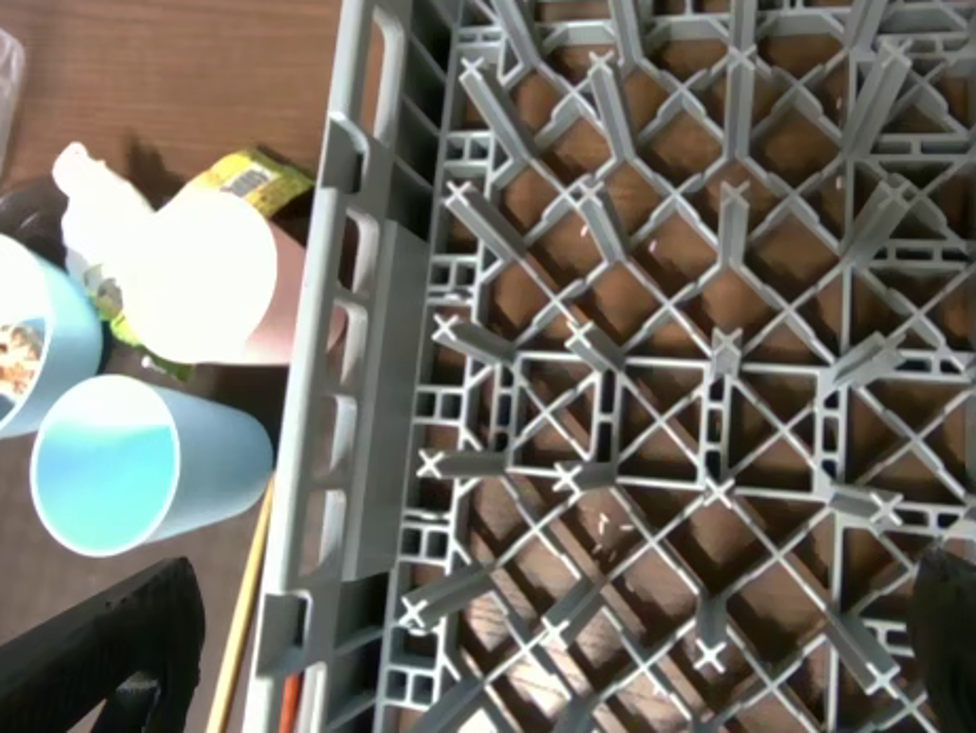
Only counting the approach direction, the pale pink cup is forward of the fingertip plane by 21.2 centimeters.
Seen from the wrist camera, the pale pink cup is offset from the fingertips by 15.4 centimeters left.
